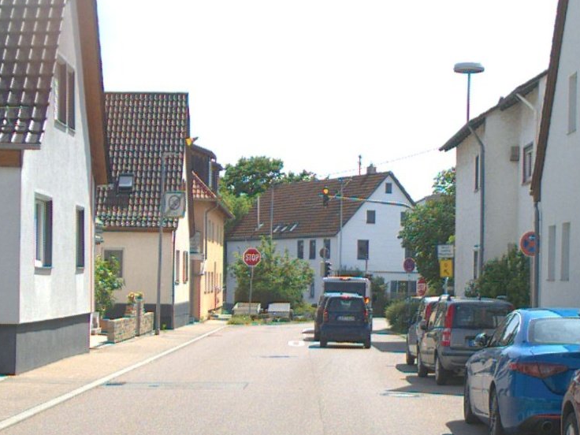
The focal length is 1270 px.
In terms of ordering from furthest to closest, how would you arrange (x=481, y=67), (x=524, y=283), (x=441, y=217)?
1. (x=481, y=67)
2. (x=441, y=217)
3. (x=524, y=283)

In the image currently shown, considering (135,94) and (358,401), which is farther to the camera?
(135,94)

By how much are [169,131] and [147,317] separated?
41.7 feet

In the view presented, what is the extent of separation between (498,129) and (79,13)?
16004mm

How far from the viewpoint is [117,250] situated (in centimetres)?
5119

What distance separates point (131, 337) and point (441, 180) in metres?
20.7

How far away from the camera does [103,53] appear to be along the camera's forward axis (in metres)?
29.3

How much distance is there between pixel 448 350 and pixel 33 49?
9.43 meters

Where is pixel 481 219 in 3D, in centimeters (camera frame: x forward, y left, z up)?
(4082, -611, -7)

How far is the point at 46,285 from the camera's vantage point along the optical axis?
2483cm

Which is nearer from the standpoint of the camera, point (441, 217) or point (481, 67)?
point (441, 217)

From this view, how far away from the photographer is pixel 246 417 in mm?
16160

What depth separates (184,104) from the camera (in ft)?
181

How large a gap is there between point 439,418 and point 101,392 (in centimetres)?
621

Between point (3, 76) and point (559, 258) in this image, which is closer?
point (3, 76)

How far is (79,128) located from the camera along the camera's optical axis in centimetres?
2861

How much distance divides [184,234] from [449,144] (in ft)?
50.9

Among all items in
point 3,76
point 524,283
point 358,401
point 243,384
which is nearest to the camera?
point 358,401

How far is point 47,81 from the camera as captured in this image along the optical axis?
2376 cm

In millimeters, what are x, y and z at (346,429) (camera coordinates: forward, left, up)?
(14857, -661, -2371)

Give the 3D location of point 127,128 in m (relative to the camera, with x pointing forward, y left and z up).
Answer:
(54.39, 6.92, 3.62)

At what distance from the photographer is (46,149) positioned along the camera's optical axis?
24.8 metres

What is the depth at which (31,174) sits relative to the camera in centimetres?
2360
